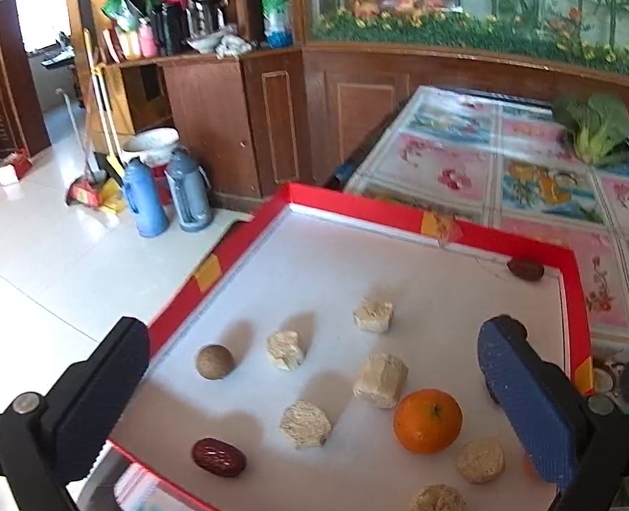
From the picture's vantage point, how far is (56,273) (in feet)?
4.926

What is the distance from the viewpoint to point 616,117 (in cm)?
39.3

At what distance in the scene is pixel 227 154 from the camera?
161.1 centimetres

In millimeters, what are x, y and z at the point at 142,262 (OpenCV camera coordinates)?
(-727, 44, 1548)

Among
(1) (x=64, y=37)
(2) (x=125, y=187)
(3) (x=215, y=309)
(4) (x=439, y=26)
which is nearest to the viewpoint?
(3) (x=215, y=309)

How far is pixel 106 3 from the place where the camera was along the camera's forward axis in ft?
4.386

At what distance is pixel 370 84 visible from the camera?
1.339m

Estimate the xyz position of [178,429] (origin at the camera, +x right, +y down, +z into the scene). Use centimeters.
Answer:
(-7.7, 10.2, 19.9)

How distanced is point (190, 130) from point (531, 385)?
1745 millimetres

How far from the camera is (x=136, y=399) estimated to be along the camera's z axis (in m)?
0.211

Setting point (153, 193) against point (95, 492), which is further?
point (153, 193)

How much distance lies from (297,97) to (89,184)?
131.8 cm

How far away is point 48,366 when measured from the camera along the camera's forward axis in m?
1.110

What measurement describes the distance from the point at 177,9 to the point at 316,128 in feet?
2.647

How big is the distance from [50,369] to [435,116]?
1387mm

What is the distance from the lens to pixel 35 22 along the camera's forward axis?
315.6cm

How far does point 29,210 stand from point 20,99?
4.397 feet

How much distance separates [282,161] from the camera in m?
1.627

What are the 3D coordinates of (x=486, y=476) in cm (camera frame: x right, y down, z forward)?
(8.7, 11.5, 16.2)

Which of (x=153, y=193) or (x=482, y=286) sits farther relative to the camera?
(x=153, y=193)

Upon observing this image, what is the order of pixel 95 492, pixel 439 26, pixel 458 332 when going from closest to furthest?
pixel 95 492 < pixel 458 332 < pixel 439 26

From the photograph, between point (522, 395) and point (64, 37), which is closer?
point (522, 395)

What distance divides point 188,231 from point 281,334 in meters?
1.564
